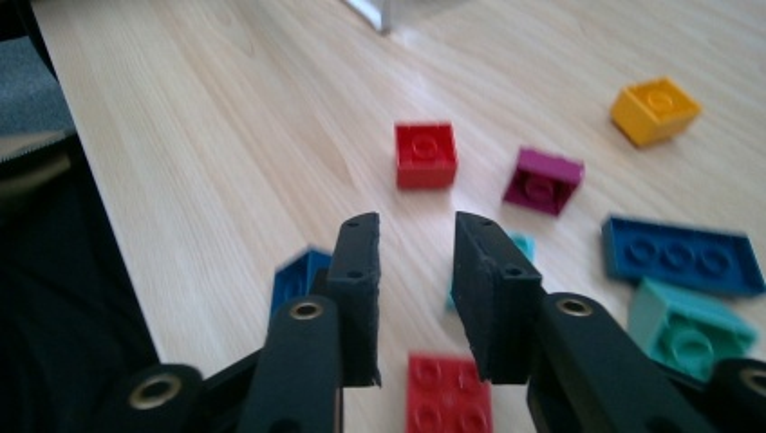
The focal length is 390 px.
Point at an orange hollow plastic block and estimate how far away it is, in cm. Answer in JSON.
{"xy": [654, 110], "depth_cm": 22.8}
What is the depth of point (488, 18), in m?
0.31
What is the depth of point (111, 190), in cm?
22.3
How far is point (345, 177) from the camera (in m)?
0.23
